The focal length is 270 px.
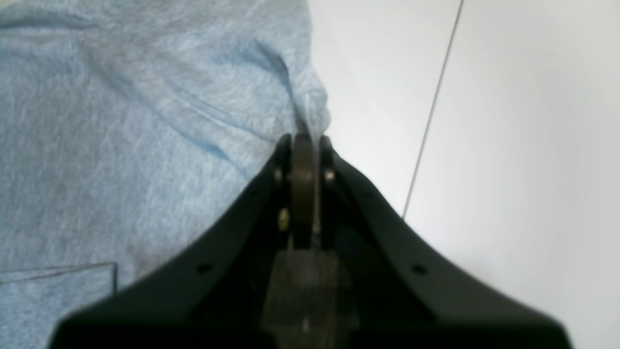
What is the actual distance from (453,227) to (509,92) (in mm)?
87

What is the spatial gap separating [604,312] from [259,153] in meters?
0.20

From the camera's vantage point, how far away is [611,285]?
0.14 m

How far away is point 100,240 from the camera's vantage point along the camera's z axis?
0.536ft

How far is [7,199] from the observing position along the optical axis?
17.5cm

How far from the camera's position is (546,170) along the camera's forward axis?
0.15 metres

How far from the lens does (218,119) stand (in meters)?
0.15

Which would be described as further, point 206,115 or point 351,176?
point 206,115

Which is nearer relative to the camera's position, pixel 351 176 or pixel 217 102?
pixel 351 176

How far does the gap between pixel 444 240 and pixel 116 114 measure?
0.21 metres

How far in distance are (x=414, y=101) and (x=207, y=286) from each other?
15.2cm

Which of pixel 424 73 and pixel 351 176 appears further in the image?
pixel 424 73

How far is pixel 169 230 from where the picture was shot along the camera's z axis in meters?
0.16

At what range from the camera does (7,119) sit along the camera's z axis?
7.19 inches

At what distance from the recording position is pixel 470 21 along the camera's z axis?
16.4cm

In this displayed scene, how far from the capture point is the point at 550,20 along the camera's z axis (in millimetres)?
160

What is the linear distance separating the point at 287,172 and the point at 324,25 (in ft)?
0.40

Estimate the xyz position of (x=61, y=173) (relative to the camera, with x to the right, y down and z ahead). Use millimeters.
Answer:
(-161, -1, 171)

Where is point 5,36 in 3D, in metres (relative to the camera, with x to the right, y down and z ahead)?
(-0.218, -0.099, 0.184)

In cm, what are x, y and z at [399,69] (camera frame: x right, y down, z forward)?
(5.5, -6.5, 16.4)

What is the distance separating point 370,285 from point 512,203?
0.12 metres
